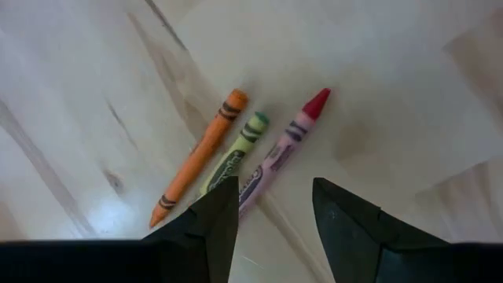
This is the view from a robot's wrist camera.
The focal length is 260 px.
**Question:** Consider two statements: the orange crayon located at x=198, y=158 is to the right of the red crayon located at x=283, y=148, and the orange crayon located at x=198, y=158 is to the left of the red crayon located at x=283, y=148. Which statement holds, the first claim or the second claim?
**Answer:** The second claim.

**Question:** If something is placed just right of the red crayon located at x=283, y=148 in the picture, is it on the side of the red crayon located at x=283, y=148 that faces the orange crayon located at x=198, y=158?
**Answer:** No.

